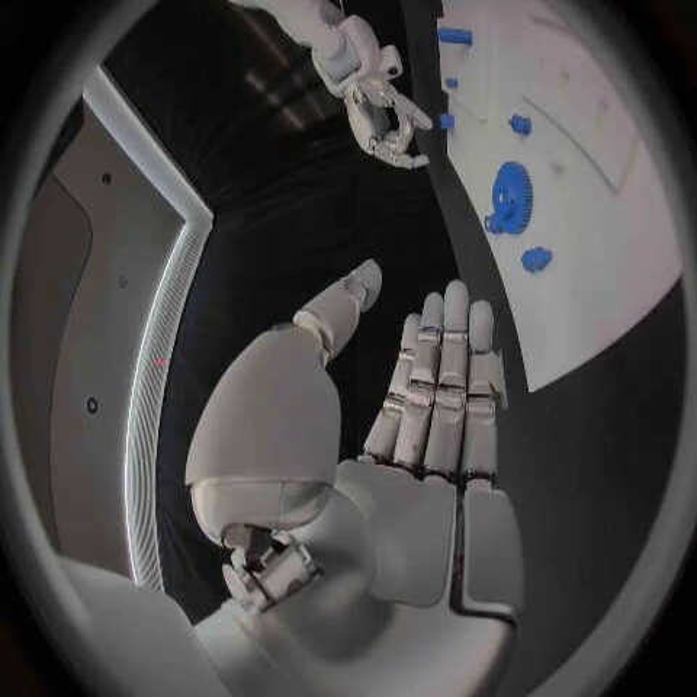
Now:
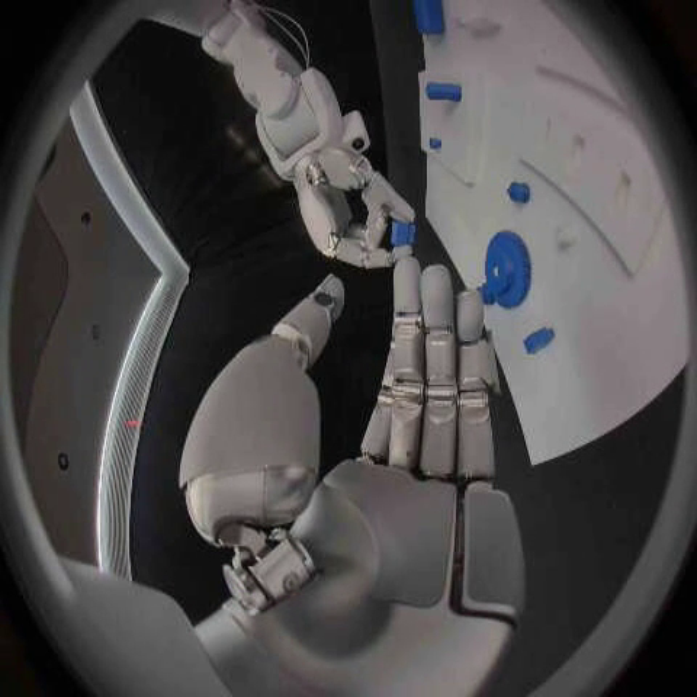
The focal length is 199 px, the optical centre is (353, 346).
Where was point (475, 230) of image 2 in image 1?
[487, 163]
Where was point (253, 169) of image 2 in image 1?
[274, 113]
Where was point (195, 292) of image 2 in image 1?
[219, 237]
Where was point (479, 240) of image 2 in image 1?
[489, 171]
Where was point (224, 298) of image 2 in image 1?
[249, 240]
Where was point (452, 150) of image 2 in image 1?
[466, 90]
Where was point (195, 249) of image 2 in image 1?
[218, 195]
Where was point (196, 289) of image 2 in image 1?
[221, 234]
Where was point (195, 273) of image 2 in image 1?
[219, 219]
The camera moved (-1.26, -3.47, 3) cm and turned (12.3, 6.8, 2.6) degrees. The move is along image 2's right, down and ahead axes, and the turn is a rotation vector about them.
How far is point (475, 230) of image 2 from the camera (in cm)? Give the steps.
In image 1: (487, 163)
Lens distortion: too large to triangulate
Depth: about 20.7 cm
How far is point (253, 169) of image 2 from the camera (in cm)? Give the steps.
In image 1: (274, 113)
Lens distortion: too large to triangulate
Depth: about 117.1 cm
